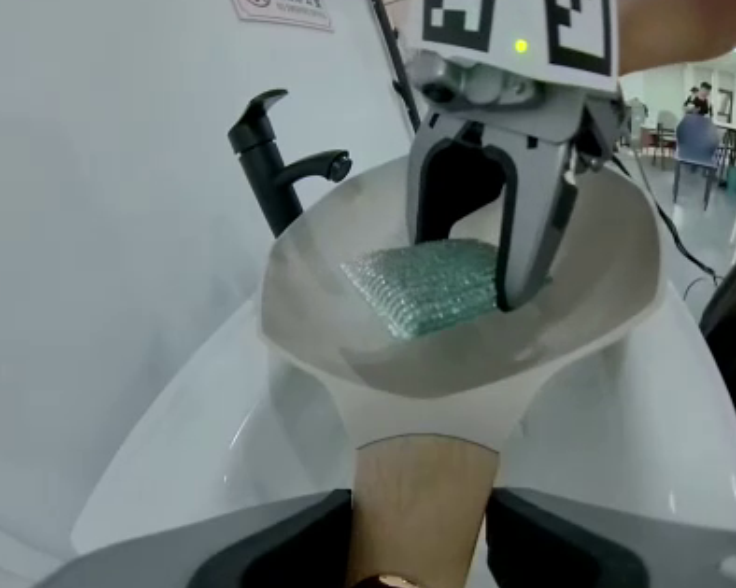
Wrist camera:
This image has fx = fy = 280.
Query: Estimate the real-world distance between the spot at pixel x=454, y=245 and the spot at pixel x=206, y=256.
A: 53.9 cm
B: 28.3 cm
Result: B
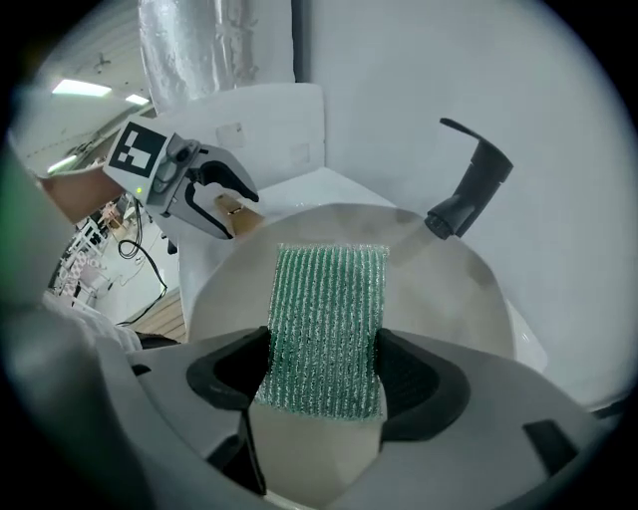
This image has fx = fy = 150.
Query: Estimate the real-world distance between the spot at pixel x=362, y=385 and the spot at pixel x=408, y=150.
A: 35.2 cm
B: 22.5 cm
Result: A
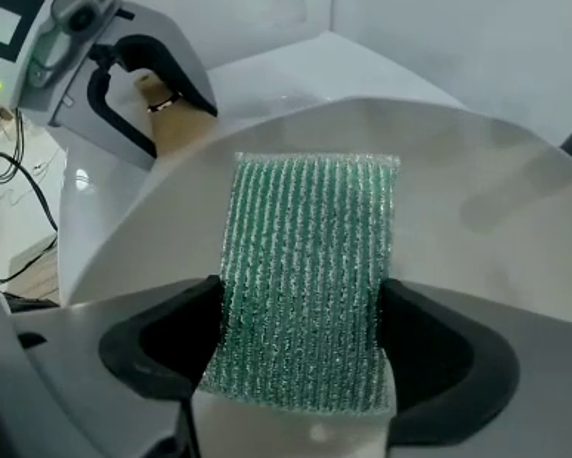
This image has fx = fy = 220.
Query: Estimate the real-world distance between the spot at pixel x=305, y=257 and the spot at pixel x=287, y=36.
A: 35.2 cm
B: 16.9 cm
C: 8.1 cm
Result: A
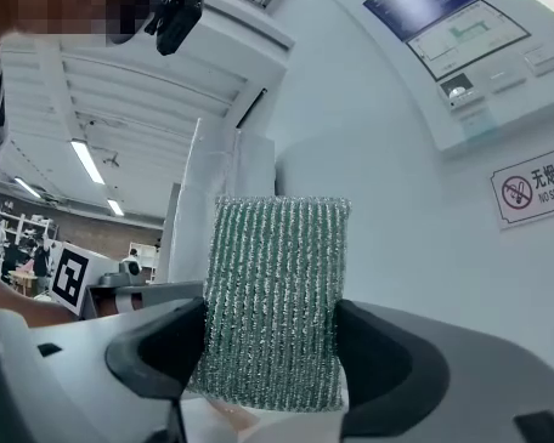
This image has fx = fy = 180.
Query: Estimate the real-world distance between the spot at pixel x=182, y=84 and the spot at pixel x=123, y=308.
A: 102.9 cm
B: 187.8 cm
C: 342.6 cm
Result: B
